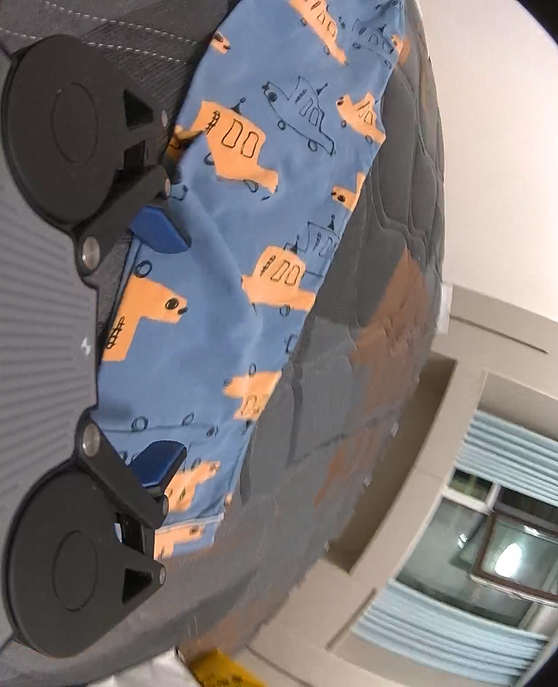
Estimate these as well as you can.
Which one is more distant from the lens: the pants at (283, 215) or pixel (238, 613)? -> Pixel (238, 613).
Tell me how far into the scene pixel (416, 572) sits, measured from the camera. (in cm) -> 173.0 cm.
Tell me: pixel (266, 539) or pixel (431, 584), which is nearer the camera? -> Pixel (266, 539).
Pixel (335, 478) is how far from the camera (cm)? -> 64.6 cm.
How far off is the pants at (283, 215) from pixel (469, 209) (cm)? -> 174.5 cm.
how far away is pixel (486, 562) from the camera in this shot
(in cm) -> 146.4 cm.
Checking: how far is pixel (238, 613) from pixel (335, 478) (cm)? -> 40.1 cm.
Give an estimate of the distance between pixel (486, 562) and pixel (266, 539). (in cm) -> 226.8 cm.
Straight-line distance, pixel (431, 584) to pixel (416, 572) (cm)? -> 18.3 cm.
